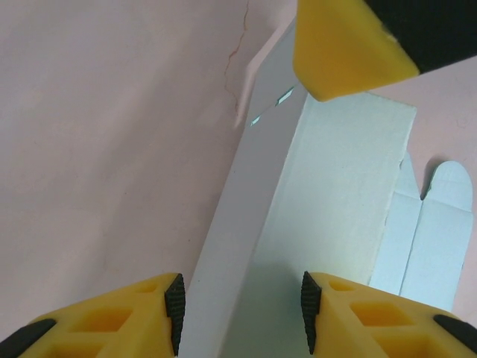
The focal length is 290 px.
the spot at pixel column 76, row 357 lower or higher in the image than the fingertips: lower
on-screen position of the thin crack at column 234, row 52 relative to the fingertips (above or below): above
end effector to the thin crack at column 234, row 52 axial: 17 centimetres
